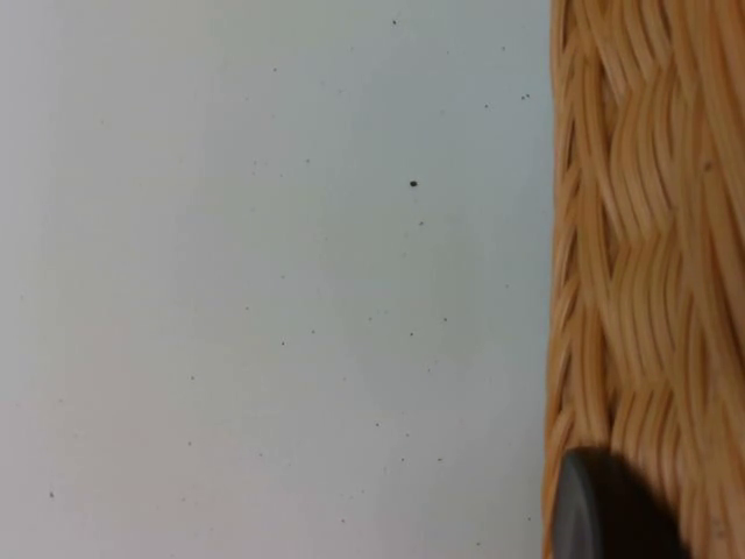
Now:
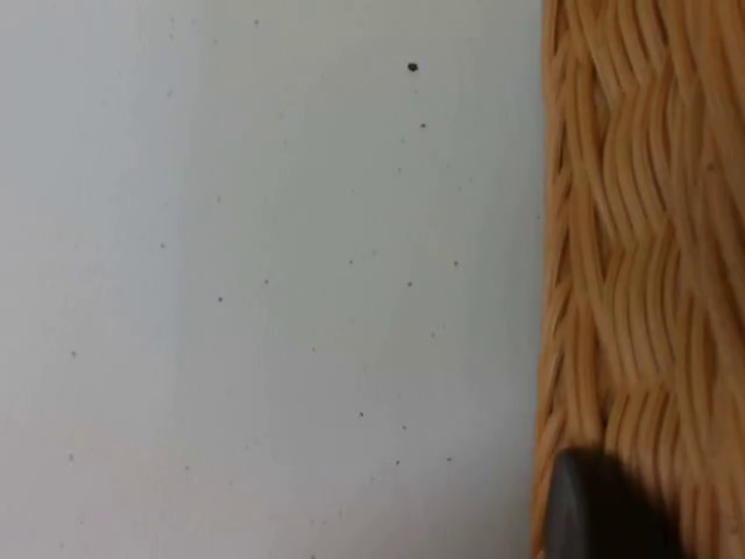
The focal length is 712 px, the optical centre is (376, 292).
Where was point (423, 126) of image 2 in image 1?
[419, 226]
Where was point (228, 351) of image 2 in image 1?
[287, 377]
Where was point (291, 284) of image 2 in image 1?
[329, 333]
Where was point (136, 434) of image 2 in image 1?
[228, 431]
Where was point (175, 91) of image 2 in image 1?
[256, 207]
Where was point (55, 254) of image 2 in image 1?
[181, 312]
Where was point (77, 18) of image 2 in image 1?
[197, 163]
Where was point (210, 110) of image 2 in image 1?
[278, 218]
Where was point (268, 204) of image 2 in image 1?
[314, 279]
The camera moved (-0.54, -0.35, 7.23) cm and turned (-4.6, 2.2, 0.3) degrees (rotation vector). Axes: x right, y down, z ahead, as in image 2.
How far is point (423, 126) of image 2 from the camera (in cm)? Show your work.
Match in image 1: (419, 226)
Lens distortion: small
Without the rotation = (419, 226) rotated by (4.6, -2.2, -0.3) degrees = (391, 168)
Shift in y = 168 − 126 = 42 px
Pixels from centre = 168 − 292 = -124 px
Depth = (focal length × move down − pixels from centre × move ahead) ÷ shift = (712 × (-0.35) − (-124) × 7.23) ÷ 42 = (-249.2 − (-896.52)) ÷ 42 = 647.32 ÷ 42 = 15.4 cm
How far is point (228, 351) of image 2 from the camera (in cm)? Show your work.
Match in image 1: (287, 377)
Lens distortion: small
Without the rotation = (287, 377) rotated by (4.6, -2.2, -0.3) degrees = (260, 320)
Shift in x = 260 − 228 = 32 px
Pixels from centre = 260 − 376 = -116 px
Depth = (focal length × move right − pixels from centre × move ahead) ÷ shift = (712 × (-0.54) − (-116) × 7.23) ÷ 32 = (-384.48 − (-838.68)) ÷ 32 = 454.2 ÷ 32 = 14.2 cm
